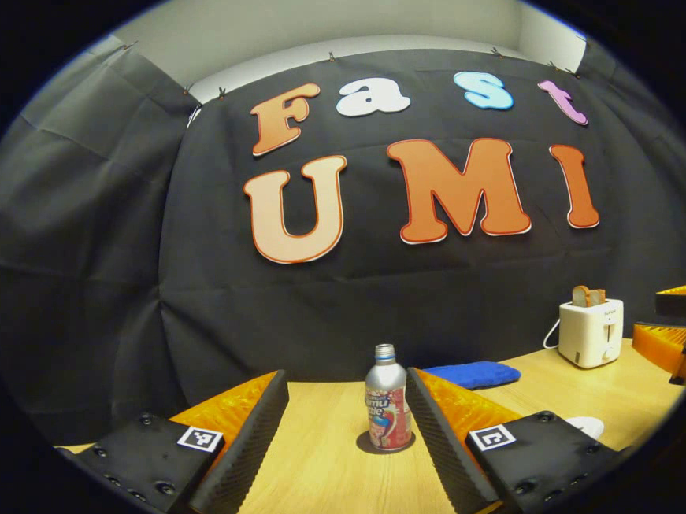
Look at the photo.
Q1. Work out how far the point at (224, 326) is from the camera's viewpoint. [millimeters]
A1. 614 millimeters

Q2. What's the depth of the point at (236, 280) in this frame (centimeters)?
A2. 63.2 centimeters

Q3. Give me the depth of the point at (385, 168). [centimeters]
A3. 61.3 centimeters

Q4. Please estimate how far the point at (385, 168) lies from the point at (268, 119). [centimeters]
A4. 46.8 centimeters

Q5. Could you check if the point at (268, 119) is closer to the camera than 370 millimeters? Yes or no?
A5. No

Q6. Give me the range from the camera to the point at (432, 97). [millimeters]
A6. 622 millimeters

